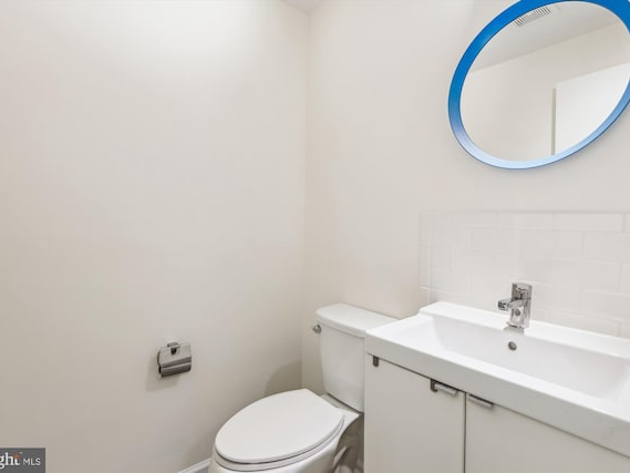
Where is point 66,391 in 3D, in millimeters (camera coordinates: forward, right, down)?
(1241, -916, 574)

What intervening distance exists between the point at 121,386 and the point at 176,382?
22 centimetres

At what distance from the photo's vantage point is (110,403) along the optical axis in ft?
4.34

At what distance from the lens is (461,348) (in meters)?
1.06

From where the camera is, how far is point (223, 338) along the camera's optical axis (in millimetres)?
1602

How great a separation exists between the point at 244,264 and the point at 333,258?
457 millimetres

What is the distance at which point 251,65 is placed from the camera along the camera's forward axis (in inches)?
64.5

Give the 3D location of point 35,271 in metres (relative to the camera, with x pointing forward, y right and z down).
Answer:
(1.17, -0.97, 0.12)

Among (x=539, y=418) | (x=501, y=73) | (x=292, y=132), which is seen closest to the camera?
(x=539, y=418)

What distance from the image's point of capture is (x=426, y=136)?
50.8 inches

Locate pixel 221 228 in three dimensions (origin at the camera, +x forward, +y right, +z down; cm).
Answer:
(158, -44, -4)

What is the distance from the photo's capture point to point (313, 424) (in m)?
1.20

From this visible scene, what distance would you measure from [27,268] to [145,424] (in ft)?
2.54

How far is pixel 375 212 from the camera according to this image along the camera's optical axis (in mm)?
1487

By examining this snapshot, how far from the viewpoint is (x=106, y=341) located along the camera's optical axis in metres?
1.31

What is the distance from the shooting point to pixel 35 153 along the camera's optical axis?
1157 mm

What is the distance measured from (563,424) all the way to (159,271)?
1.40 m

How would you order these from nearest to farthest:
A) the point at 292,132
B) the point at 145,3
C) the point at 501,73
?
the point at 501,73, the point at 145,3, the point at 292,132

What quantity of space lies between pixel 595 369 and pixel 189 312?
1.44 metres

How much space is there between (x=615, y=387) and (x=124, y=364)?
160 centimetres

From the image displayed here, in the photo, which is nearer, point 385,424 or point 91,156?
point 385,424

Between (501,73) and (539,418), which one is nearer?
(539,418)
